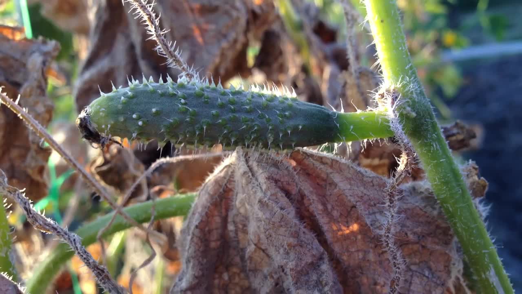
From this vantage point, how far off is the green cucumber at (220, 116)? Approximately 5.9 in.
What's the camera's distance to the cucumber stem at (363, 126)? Around 6.2 in.
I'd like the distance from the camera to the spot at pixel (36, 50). It's about 8.0 in away.
